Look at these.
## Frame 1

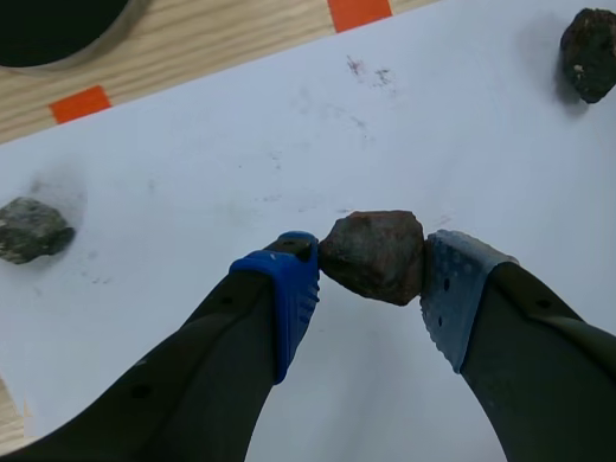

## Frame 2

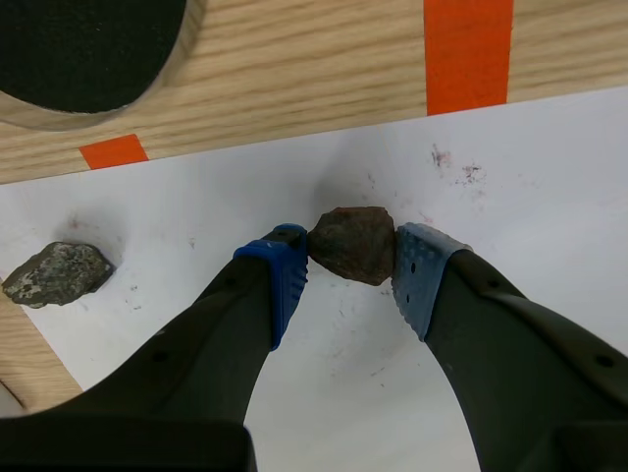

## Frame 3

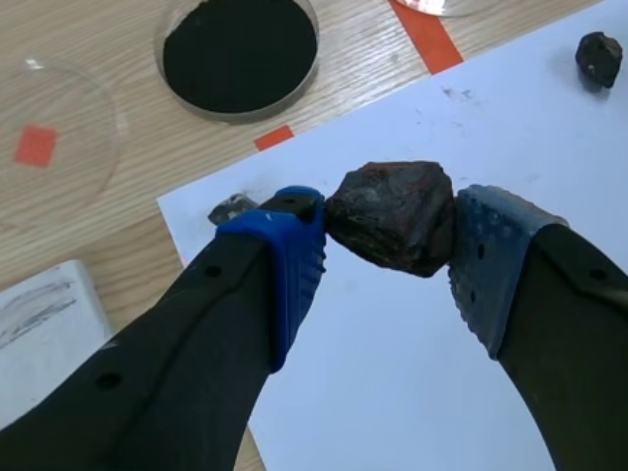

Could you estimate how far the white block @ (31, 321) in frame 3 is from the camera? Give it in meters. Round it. That's 0.27 m.
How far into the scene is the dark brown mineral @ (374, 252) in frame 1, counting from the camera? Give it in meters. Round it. That's 0.13 m.
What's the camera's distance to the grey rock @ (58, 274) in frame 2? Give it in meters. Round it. That's 0.12 m.
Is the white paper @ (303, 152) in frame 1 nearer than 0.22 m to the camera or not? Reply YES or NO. YES
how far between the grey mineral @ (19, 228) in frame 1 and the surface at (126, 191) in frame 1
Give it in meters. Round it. I get 0.04 m.
